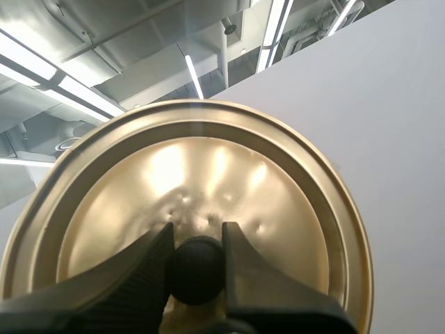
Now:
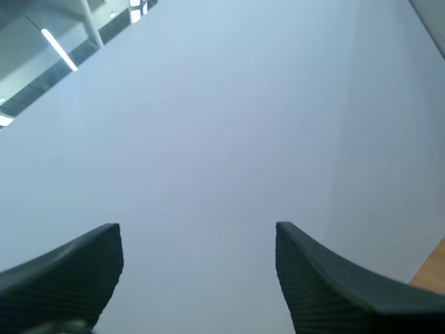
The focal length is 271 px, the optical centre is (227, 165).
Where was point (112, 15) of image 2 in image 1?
[243, 51]
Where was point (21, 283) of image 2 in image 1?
on the gripper
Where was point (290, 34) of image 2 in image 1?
out of view
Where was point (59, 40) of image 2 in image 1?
[195, 65]
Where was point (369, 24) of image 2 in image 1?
out of view
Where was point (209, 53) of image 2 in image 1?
[375, 98]
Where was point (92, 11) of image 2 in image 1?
[228, 46]
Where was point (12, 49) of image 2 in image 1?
[158, 68]
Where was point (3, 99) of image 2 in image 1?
[138, 106]
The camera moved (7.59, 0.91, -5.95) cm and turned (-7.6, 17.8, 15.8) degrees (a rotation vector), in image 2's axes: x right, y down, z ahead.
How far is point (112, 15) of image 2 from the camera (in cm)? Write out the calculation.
In image 1: (243, 51)
Lens distortion: small
Without the rotation = (243, 51) rotated by (7.6, -17.8, -15.8) degrees = (115, 11)
Parallax in y = 11 - 15 = -4 px, too small to triangulate
Depth ≈ 337.5 cm
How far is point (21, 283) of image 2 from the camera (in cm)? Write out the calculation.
In image 1: it moves with the camera, so can't triangulate
Depth ≈ 6.7 cm
